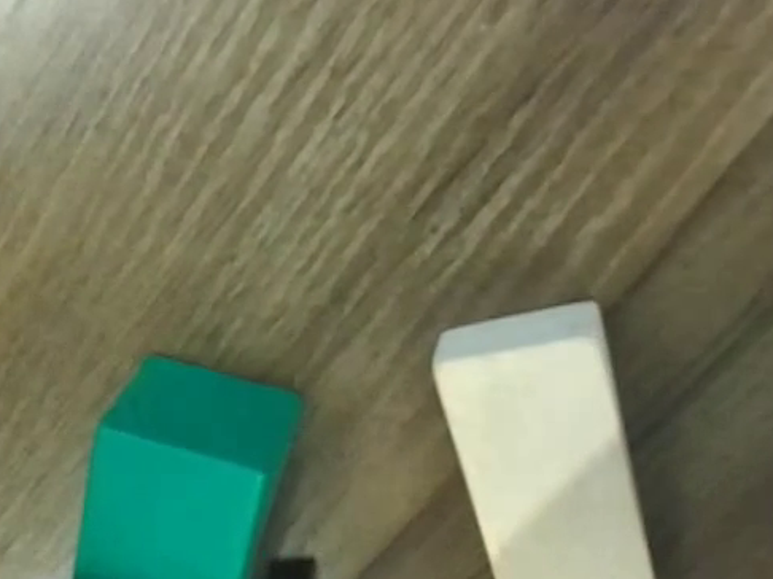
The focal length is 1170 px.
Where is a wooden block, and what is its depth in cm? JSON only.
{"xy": [522, 368], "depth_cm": 19.3}
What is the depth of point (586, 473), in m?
0.202
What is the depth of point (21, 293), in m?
0.211
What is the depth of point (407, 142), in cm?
19.2
